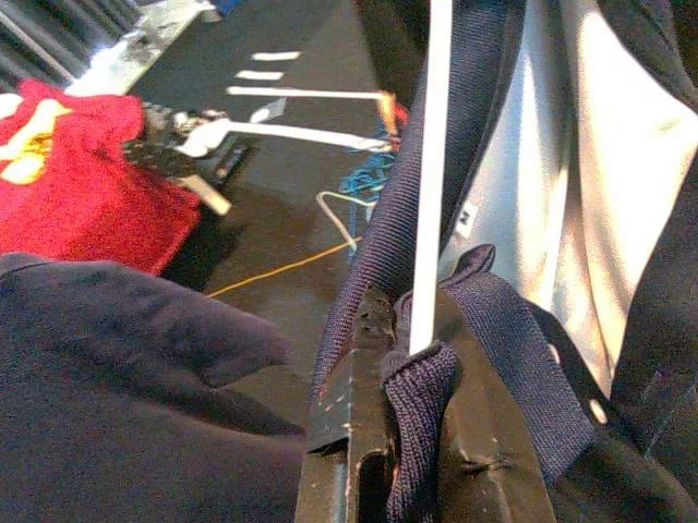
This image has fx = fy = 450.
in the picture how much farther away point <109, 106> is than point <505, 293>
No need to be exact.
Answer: about 1.06m
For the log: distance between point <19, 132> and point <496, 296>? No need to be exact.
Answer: about 1.41m
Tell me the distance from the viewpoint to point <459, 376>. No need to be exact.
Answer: about 0.07m
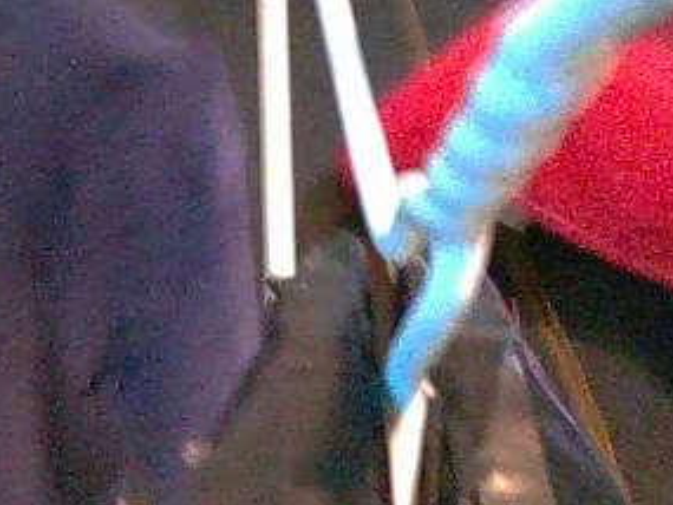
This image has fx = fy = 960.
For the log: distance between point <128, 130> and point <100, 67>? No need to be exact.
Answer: about 0.02m
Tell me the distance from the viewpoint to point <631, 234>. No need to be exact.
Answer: about 1.10m
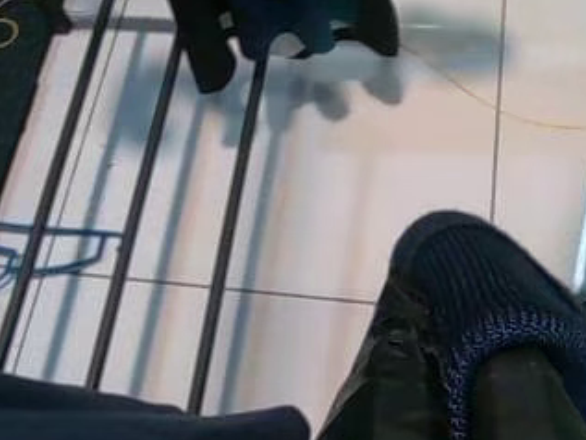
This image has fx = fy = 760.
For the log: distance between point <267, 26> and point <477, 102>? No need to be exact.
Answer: about 0.32m
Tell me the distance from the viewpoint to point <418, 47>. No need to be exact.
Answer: about 1.02m
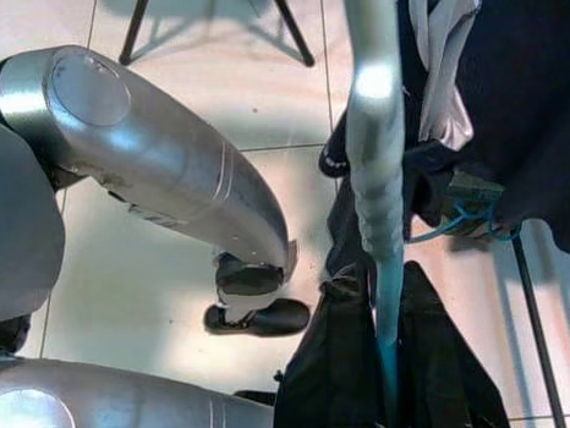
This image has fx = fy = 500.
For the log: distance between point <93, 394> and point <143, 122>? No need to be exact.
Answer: about 0.18m
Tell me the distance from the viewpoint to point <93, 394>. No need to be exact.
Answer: about 0.29m
